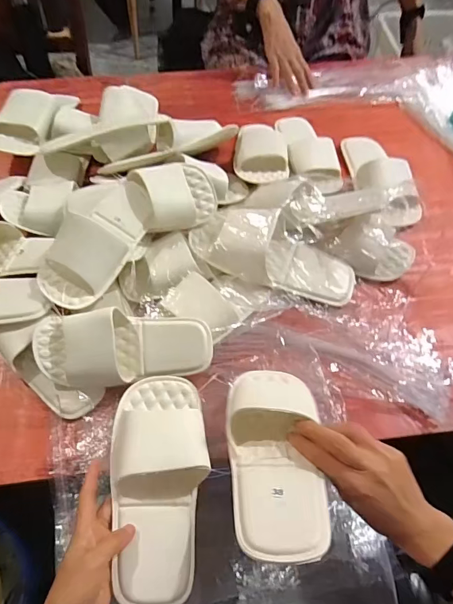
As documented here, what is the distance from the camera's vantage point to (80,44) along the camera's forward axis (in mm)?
1200

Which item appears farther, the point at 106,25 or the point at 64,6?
the point at 106,25

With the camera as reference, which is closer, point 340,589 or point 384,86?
point 340,589

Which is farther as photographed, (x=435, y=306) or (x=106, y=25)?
(x=106, y=25)

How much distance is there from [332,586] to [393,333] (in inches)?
13.93

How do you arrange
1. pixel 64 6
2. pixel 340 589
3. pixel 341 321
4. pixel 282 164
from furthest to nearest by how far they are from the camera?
pixel 64 6
pixel 282 164
pixel 341 321
pixel 340 589

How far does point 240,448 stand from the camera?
0.414 metres

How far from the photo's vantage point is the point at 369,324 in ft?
2.067

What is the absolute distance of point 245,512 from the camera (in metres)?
0.344

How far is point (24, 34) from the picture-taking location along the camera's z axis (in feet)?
3.552

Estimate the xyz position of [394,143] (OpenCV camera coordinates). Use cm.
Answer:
(34.0, -31.2, 91.3)

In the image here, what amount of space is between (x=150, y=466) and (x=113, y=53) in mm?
2262

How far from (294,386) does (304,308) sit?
15.8 centimetres

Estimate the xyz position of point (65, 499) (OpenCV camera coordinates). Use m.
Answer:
(-0.201, 0.247, 0.459)

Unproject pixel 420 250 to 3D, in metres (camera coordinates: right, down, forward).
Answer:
(0.304, -0.074, 0.680)

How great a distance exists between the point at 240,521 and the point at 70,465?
0.251m

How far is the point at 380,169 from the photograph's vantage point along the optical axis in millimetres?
775

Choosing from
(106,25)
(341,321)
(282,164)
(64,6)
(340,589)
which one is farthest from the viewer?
(106,25)

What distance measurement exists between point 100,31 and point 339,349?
2.214 metres

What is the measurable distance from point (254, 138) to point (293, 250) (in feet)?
0.844

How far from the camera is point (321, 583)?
415 mm

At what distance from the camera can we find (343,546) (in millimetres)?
437

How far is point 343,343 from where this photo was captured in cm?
61.5
